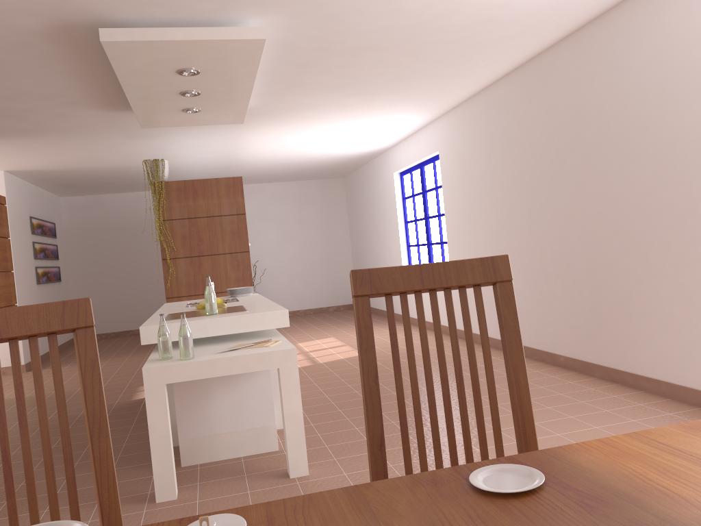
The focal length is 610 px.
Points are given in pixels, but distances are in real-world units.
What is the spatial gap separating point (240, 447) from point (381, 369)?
2.28 meters

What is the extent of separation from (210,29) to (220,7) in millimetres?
139

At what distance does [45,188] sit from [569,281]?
7895 millimetres

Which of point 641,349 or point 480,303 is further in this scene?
point 641,349

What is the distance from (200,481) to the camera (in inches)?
122

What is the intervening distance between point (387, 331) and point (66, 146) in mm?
4402

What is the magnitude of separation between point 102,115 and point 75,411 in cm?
254

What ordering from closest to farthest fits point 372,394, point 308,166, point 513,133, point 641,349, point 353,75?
point 372,394 → point 641,349 → point 353,75 → point 513,133 → point 308,166

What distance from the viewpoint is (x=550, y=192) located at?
4.82 meters

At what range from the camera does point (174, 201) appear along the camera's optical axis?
247 inches

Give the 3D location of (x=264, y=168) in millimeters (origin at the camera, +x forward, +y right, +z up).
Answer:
(9326, -1320, 1457)

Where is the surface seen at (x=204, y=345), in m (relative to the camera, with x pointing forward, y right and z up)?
(3.46, -0.83, -0.47)

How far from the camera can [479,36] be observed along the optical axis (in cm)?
423

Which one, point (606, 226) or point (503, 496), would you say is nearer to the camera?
point (503, 496)

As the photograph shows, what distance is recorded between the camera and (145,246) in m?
10.7

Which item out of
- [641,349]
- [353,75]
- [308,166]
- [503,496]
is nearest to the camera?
[503,496]

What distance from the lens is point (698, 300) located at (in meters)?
3.48

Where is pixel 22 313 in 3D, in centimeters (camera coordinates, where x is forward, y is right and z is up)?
(108, -58, -9)

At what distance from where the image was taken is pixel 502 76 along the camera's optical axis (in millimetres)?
5335

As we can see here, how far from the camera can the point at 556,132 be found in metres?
4.67

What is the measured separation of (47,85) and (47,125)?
1251 millimetres

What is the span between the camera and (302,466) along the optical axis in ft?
9.98

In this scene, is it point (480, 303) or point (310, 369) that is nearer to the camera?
point (480, 303)
